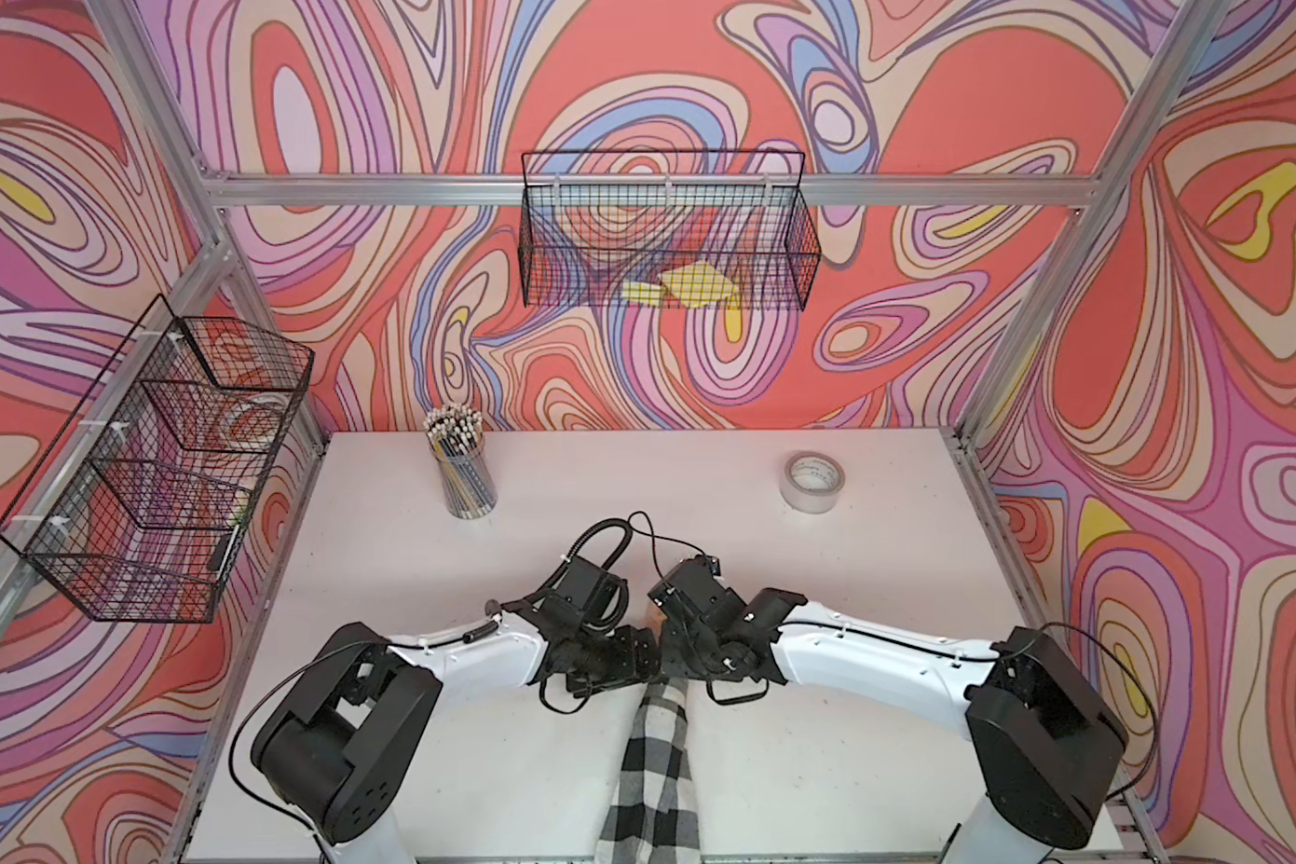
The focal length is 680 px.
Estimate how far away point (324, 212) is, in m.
0.951
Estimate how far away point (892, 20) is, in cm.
79.5
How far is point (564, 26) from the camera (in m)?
0.799
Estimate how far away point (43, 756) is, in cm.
67.2
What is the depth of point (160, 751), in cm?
83.6
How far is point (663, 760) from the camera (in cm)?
81.8
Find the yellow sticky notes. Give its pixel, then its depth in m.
(697, 283), 0.926 m
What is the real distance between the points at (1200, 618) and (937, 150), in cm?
65.5
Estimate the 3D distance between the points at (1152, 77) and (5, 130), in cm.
123.0
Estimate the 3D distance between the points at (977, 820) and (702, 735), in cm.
37.8
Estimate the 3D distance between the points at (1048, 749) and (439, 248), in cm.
93.8
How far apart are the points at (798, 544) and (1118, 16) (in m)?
0.758
